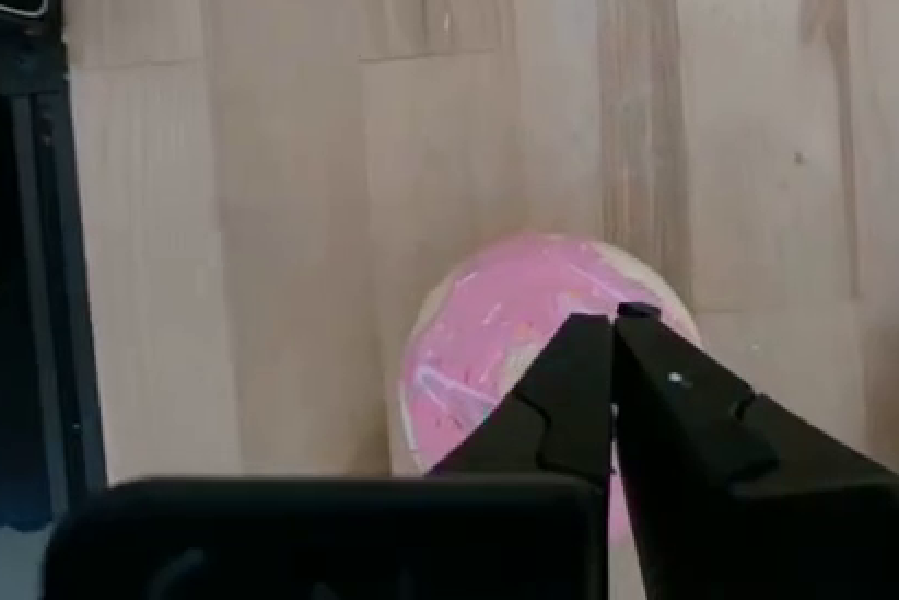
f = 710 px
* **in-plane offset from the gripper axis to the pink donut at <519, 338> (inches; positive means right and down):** -0.6, 1.9
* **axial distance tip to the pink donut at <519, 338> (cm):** 7.8
